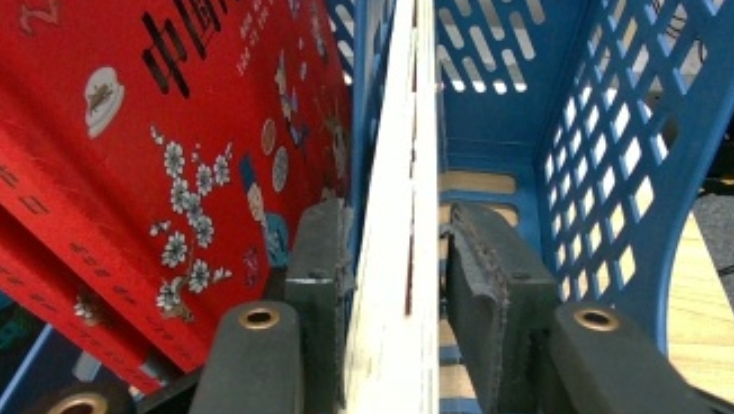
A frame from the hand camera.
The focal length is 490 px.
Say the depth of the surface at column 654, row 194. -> 13.8 centimetres.
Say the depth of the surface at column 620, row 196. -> 16.1 centimetres.
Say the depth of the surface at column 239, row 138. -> 12.3 centimetres.
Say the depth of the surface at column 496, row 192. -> 28.0 centimetres.
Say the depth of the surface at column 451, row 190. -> 28.2 centimetres.
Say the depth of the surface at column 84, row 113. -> 7.1 centimetres.
